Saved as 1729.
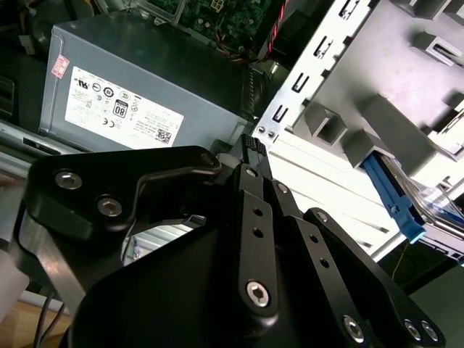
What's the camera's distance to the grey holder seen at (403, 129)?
26.9cm
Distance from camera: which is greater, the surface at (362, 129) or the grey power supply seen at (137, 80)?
the surface at (362, 129)
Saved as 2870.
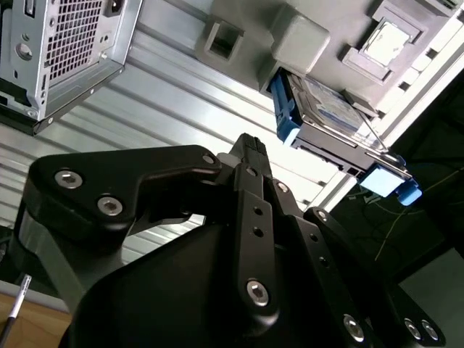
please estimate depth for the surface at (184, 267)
7.1cm
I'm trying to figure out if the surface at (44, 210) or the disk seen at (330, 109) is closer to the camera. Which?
the surface at (44, 210)
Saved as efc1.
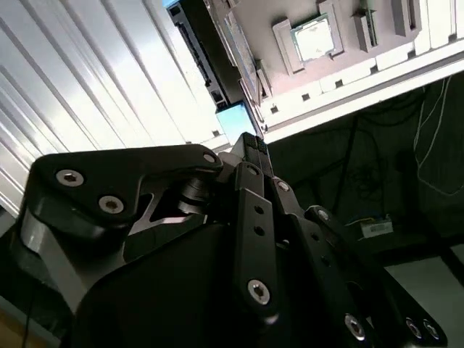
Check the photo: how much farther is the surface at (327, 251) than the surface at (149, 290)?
2.9cm
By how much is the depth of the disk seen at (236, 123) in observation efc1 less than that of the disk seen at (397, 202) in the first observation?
8.0cm
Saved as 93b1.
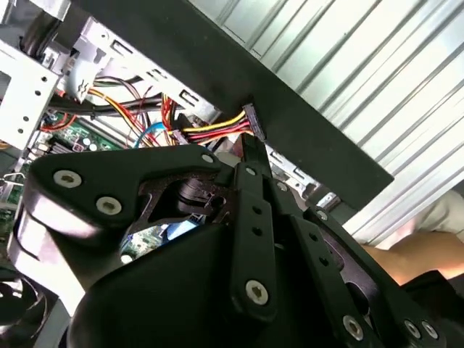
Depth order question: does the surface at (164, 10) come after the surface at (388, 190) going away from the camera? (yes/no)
no
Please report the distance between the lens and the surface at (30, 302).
37.4cm
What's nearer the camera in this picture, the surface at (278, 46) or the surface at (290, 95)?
the surface at (290, 95)
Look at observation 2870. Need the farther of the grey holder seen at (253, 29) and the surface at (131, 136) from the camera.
the surface at (131, 136)
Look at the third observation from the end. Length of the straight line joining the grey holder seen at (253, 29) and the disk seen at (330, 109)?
12.6cm
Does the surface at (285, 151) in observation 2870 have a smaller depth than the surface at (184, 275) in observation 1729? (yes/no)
no
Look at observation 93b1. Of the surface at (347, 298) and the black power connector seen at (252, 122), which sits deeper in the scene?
the black power connector seen at (252, 122)
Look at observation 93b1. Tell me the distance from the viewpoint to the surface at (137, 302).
5.8cm
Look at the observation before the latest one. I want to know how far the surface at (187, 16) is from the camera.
16.4cm
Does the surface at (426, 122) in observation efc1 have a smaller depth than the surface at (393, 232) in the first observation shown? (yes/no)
no
